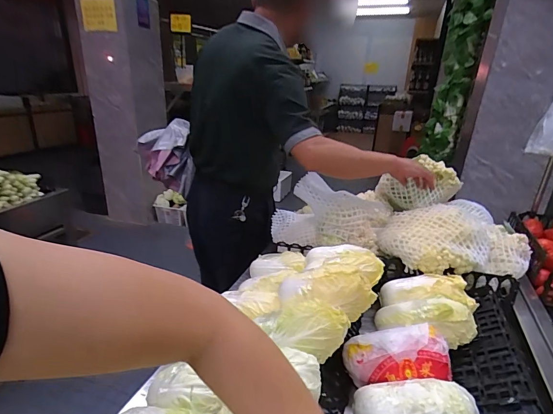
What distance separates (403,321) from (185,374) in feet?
1.406

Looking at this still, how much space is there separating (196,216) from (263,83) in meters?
0.521

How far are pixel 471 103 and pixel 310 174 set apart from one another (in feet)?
5.197

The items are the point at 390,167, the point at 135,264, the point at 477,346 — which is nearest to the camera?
the point at 135,264

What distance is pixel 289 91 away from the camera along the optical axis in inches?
39.16

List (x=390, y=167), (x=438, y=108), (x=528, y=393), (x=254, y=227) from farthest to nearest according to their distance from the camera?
1. (x=438, y=108)
2. (x=254, y=227)
3. (x=390, y=167)
4. (x=528, y=393)

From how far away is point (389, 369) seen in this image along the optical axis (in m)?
0.592

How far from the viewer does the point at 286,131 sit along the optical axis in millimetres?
937

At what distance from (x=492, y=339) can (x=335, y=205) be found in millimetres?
442

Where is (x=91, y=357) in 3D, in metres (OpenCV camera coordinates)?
(-0.117, 0.095, 0.213)

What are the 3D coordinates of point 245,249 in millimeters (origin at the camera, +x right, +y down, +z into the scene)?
(-110, 151, 1232)

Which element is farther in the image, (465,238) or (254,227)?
(254,227)

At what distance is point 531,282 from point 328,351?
2.369ft

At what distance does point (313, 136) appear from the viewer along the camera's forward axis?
89.0cm

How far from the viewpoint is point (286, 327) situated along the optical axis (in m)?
0.536

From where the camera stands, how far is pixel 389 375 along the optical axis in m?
0.588

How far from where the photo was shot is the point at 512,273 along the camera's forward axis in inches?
33.49

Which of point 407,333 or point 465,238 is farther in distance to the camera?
point 465,238

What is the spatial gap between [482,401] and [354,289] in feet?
0.862

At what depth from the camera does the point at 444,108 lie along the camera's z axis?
7.234ft

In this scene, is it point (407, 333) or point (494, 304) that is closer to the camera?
point (407, 333)

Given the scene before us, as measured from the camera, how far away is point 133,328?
226 mm

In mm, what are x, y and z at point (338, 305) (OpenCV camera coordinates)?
(108, 173, 611)
